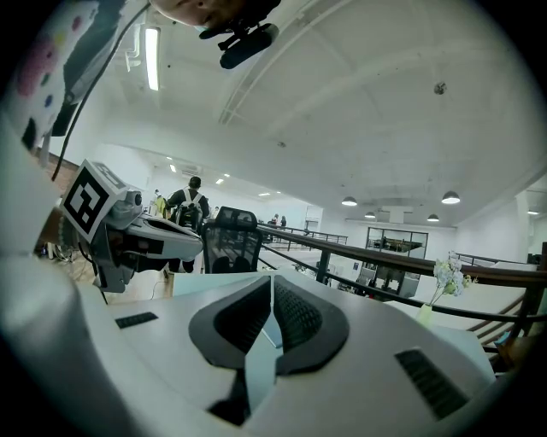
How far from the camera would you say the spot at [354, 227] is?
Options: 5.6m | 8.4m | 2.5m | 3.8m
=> 5.6m
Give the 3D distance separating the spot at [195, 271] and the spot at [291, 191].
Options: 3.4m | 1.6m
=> 3.4m
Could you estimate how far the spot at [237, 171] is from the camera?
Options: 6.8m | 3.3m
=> 3.3m
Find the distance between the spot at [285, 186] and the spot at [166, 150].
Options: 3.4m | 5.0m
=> 3.4m
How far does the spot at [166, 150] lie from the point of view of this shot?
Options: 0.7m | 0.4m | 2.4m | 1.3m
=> 2.4m
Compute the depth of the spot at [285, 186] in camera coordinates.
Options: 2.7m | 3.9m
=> 3.9m
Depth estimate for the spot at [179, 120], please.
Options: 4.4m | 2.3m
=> 2.3m
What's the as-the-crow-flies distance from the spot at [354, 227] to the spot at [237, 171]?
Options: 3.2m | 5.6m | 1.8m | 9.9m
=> 5.6m
